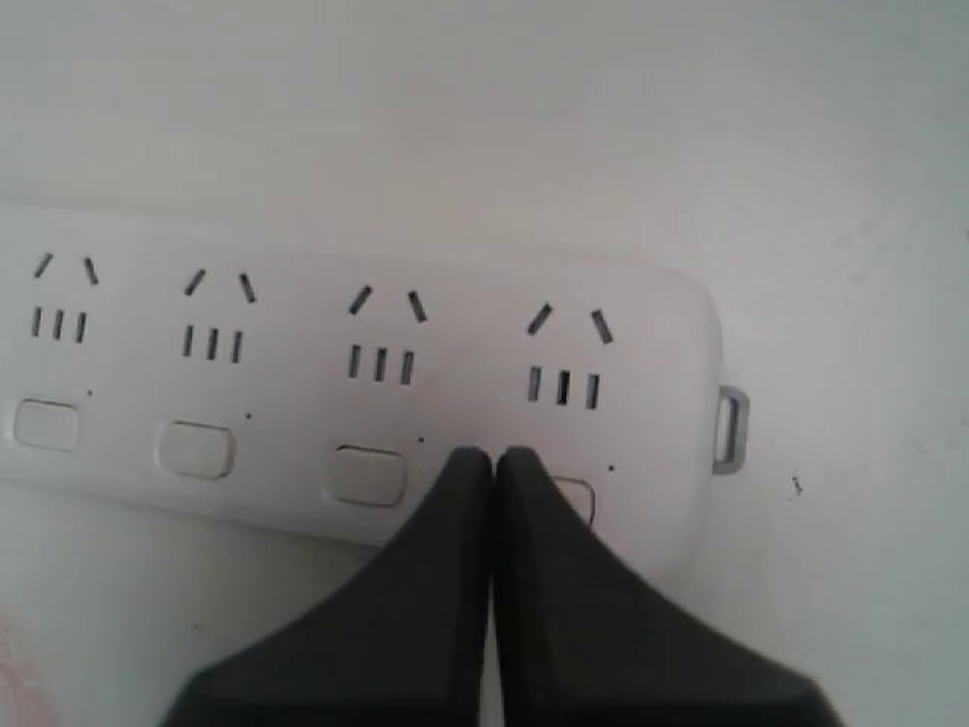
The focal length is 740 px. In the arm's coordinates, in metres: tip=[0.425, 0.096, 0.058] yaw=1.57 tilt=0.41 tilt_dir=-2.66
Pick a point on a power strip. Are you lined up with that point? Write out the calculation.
Power strip: pixel (261, 382)
Where the gripper would land: (531, 479)
Offset right in the picture ≈ -0.057 m
Offset up in the picture ≈ 0.022 m
Picture right, in the arm's axes = (cos(yaw), sin(yaw)) = (cos(1.57), sin(1.57)) = (0.001, 1.000)
Picture up, in the arm's axes = (-sin(yaw), cos(yaw)) = (-1.000, 0.001)
Move = offset right × picture right + offset up × picture up = -0.057 × (0.001, 1.000) + 0.022 × (-1.000, 0.001) = (-0.022, -0.057) m
New position = tip + move = (0.425, 0.096) + (-0.022, -0.057) = (0.403, 0.039) m
Length of the move = √((-0.022)² + (-0.057)²) = 0.061 m
Lined up (within 0.02 m)? 0.061 ≥ 0.02, so no
